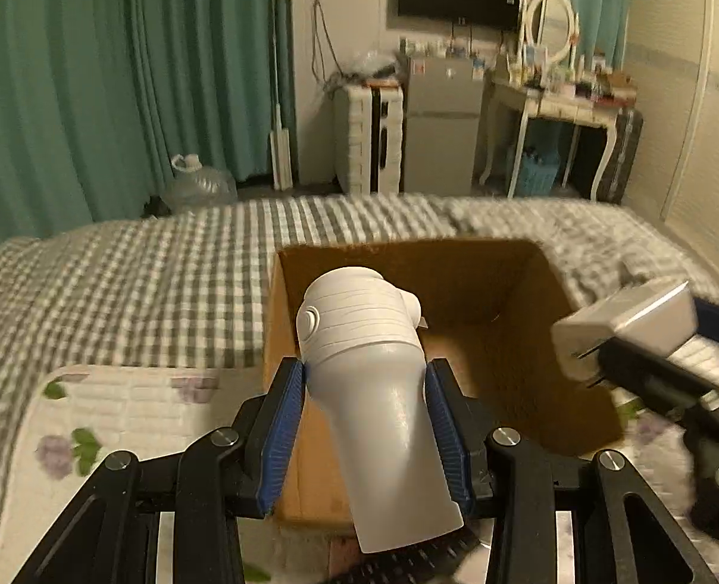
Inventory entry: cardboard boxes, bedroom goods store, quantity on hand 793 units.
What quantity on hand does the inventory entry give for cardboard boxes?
793 units
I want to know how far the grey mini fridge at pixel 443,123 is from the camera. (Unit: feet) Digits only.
5.4
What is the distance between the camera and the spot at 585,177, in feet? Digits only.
6.7
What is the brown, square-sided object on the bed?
It is a cardboard box.
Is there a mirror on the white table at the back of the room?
Yes, a mirror stands on the white table.
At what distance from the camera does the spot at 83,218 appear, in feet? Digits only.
3.8
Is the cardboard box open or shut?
The cardboard box is open at the top.
